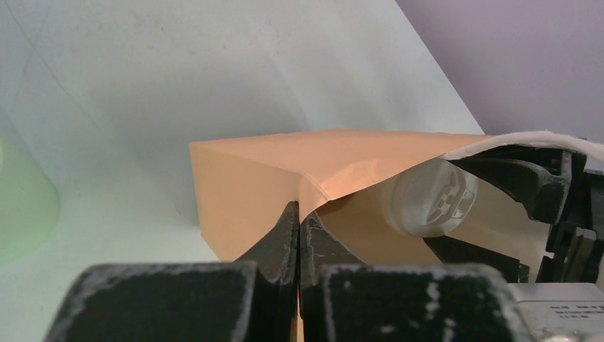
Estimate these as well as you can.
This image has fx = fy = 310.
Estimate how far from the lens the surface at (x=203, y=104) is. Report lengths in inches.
16.9 in
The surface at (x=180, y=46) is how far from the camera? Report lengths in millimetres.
442 mm
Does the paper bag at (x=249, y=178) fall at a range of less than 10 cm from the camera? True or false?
false
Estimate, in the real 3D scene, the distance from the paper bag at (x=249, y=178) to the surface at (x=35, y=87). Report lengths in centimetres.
34.0 cm
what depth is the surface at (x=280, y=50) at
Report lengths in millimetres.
516 mm
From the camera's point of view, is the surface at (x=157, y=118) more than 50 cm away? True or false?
false
